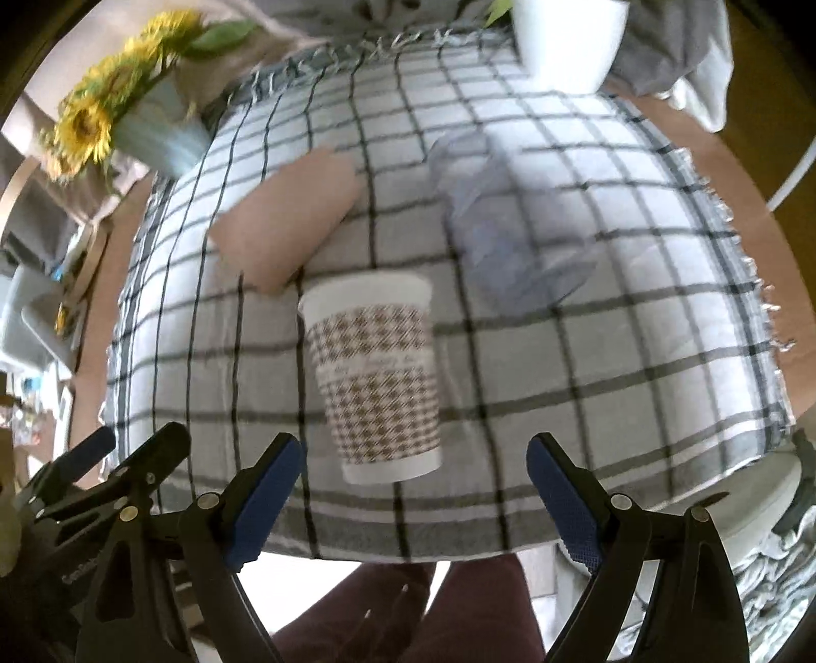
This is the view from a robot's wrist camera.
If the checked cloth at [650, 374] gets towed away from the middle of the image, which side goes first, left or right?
right
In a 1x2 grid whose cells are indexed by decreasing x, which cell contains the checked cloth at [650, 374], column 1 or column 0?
column 0
